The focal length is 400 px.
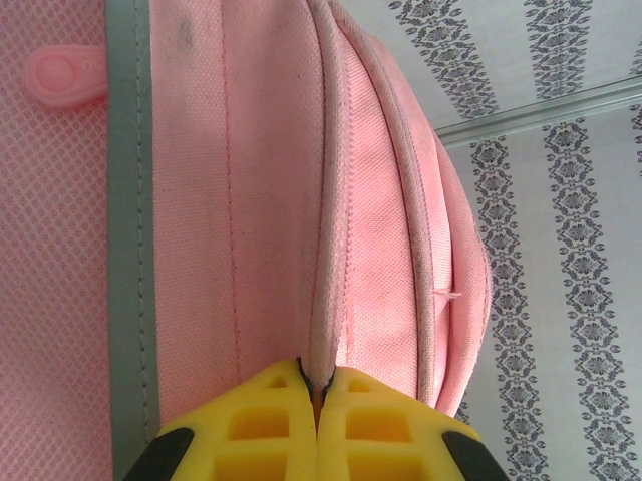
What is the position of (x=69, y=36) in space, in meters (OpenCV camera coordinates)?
(-0.058, -0.049, 0.092)

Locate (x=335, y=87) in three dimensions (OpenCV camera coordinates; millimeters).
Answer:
(5, -37, 93)

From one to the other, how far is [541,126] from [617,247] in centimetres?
26.1

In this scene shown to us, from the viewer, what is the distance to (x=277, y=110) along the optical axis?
0.323ft

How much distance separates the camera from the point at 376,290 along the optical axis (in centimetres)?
11.5

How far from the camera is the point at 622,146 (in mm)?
689

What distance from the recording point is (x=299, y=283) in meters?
0.09

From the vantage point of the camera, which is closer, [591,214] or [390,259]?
[390,259]

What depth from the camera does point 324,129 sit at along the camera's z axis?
0.09 m

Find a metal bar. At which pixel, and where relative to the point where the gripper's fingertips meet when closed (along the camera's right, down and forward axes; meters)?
(547, 110), offset (0.439, -0.286, 0.644)

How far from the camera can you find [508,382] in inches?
30.11

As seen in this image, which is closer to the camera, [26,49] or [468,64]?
[26,49]

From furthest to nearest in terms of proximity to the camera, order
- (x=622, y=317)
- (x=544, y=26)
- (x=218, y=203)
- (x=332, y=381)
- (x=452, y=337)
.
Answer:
(x=622, y=317), (x=544, y=26), (x=452, y=337), (x=218, y=203), (x=332, y=381)

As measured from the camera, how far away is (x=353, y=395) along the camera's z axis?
76 millimetres

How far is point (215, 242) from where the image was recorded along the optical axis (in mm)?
100

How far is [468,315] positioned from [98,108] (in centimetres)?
13.5

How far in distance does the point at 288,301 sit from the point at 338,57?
60mm
